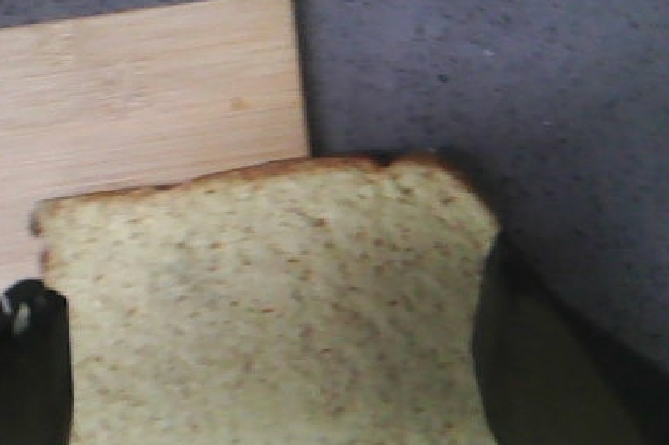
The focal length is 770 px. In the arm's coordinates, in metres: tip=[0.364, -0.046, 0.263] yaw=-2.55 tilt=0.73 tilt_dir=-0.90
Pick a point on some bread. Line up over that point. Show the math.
Bread: at (265, 332)
Going straight down, the gripper lands at: (302, 372)
Error right in the picture ~ -0.011 m
Error up in the picture ~ 0.011 m
Picture right, in the arm's axes = (cos(yaw), sin(yaw)) = (cos(-2.55), sin(-2.55)) = (-0.830, -0.558)
Picture up, in the arm's axes = (-sin(yaw), cos(yaw)) = (0.558, -0.830)
Move = error right * picture right + error up * picture up = -0.011 * (-0.830, -0.558) + 0.011 * (0.558, -0.830) = (0.015, -0.003) m
Target = tip + move = (0.364, -0.046) + (0.015, -0.003) = (0.379, -0.049) m
Distance to move = sqrt(0.015**2 + (-0.003)**2) = 0.015 m
Lined up before moving (within 0.02 m)? 0.015 < 0.02, so yes
